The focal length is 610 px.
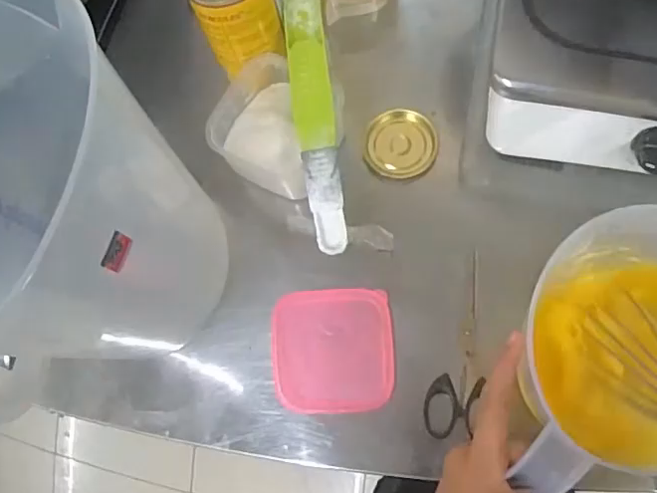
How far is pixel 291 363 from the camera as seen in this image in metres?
0.49

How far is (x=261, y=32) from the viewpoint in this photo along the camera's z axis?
493 millimetres

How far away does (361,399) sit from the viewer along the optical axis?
47.4 centimetres

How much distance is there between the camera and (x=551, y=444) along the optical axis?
0.975 feet

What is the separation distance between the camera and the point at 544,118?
0.44m

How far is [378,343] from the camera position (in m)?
0.48

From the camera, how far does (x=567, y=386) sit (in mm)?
372

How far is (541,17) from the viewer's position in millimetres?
423
